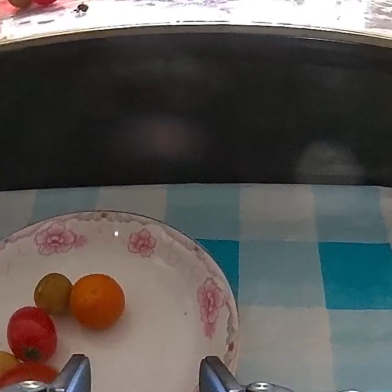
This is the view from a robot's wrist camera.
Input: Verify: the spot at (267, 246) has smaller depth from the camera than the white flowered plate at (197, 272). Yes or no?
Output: no
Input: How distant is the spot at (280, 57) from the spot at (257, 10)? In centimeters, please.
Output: 4.2 centimeters or so.
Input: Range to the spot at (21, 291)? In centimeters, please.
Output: 25.1 centimeters or so.
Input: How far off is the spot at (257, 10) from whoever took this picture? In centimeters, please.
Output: About 26.4 centimeters from the camera.
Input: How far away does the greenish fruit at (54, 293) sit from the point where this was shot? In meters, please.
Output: About 0.230 meters from the camera.
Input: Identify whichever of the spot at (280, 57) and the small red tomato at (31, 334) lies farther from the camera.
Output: I'd go with the spot at (280, 57).
